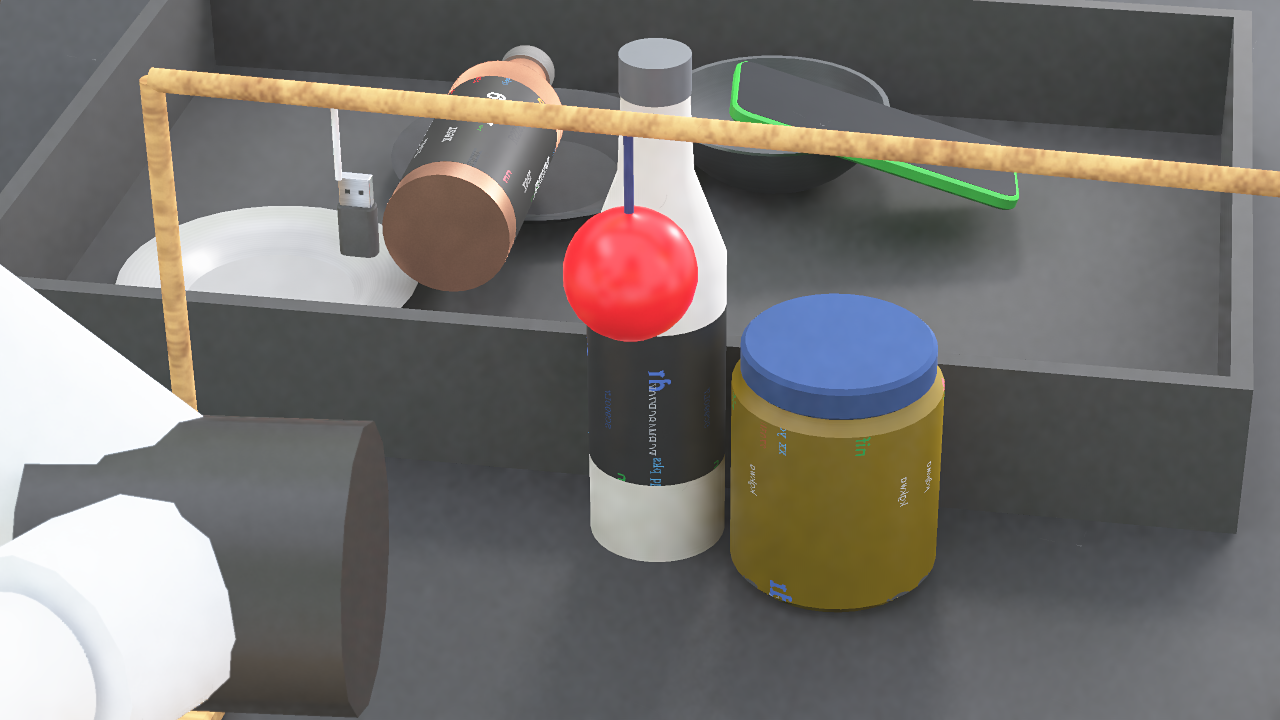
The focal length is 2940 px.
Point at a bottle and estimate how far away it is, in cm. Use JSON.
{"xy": [671, 372], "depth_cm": 124.1}
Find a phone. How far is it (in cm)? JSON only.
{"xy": [860, 114], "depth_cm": 153.3}
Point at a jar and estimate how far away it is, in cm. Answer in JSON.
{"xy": [836, 452], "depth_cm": 120.9}
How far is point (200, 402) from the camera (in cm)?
136.8
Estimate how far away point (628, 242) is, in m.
1.057
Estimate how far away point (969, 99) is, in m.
1.650
